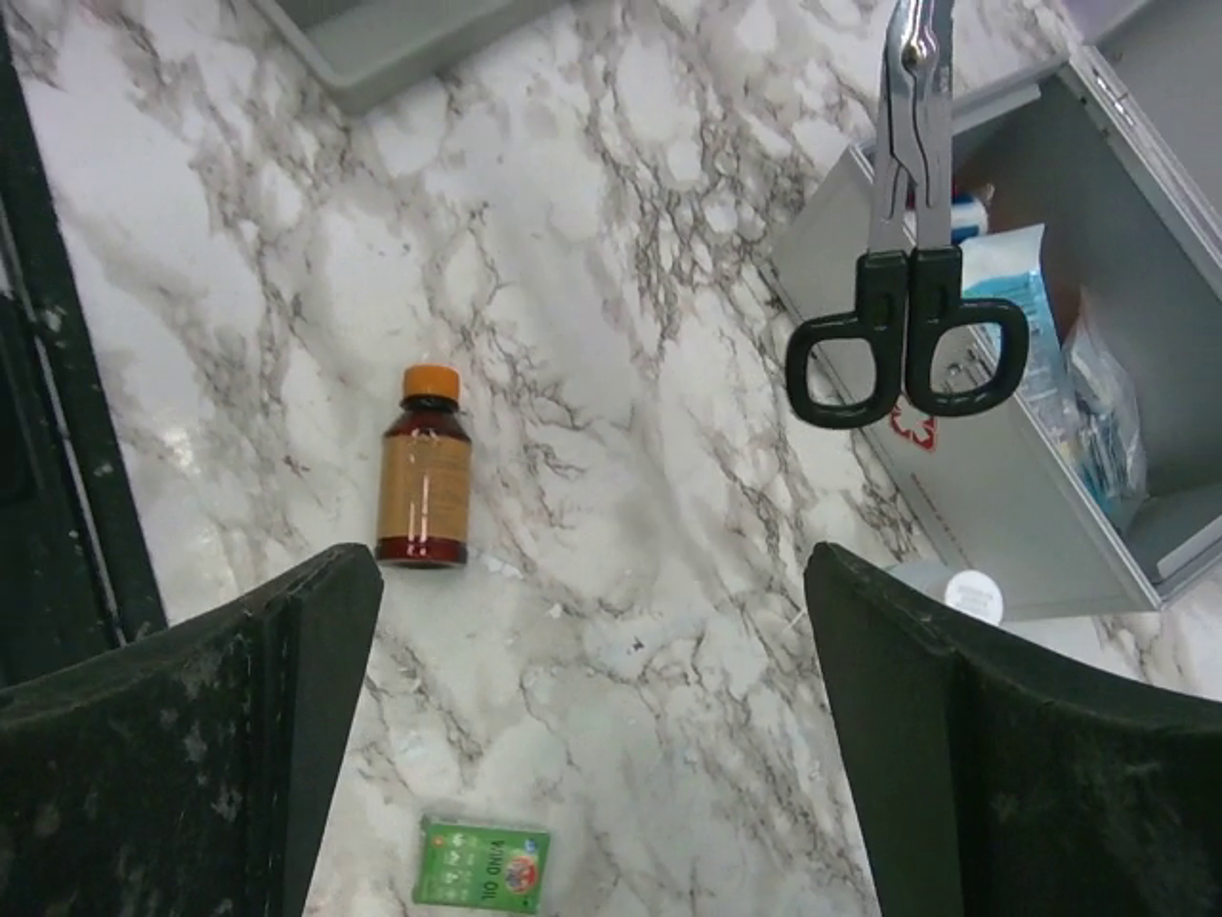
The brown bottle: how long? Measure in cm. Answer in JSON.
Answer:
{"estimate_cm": 10.0}
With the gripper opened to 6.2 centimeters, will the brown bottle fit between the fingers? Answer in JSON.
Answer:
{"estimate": true}
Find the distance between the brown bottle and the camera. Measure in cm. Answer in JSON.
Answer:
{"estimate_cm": 35.5}
